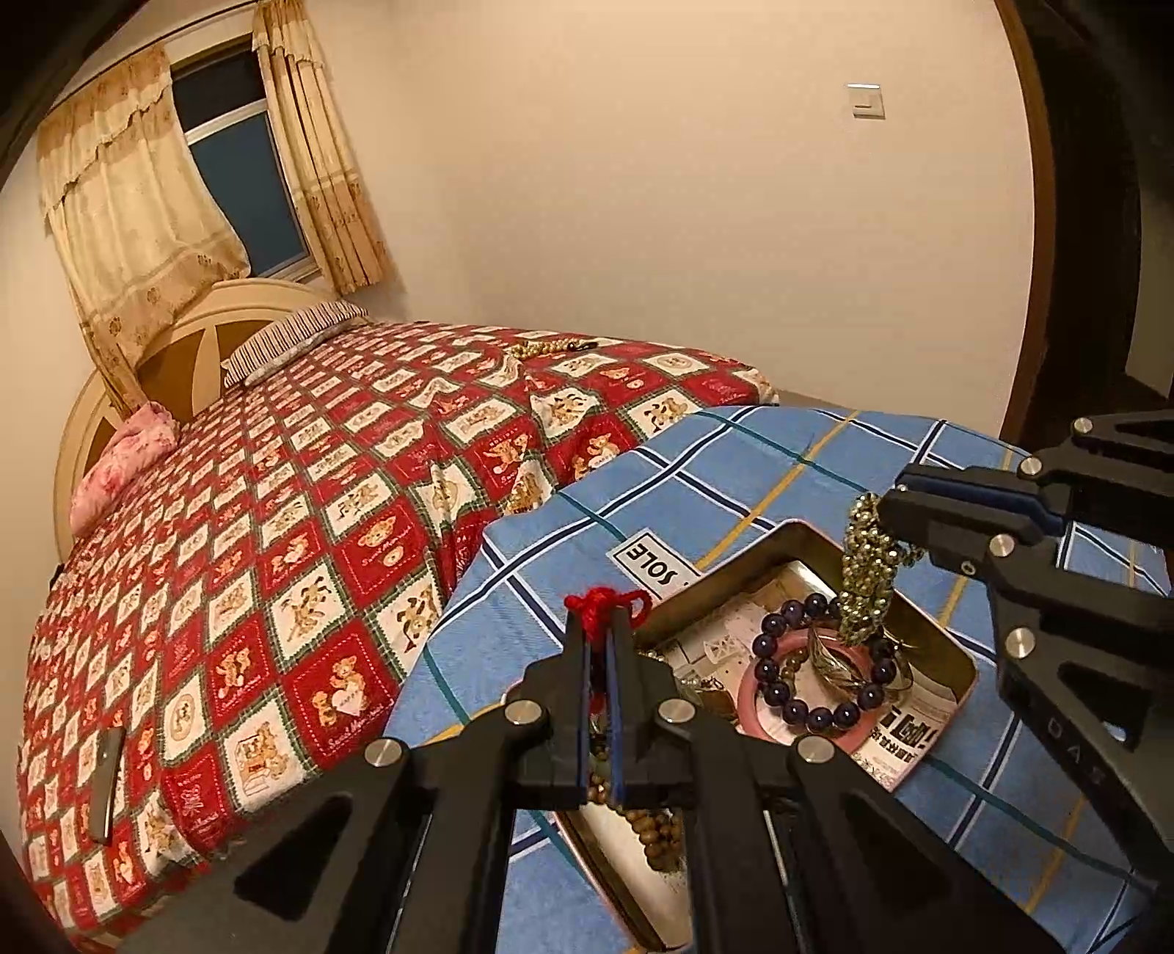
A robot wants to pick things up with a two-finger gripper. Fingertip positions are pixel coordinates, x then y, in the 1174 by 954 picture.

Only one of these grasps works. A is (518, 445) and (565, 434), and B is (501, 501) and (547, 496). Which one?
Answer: A

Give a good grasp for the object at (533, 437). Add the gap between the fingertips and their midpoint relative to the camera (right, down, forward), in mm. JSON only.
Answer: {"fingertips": [[524, 435], [565, 424]], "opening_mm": 43, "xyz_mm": [-48, -78, 457]}

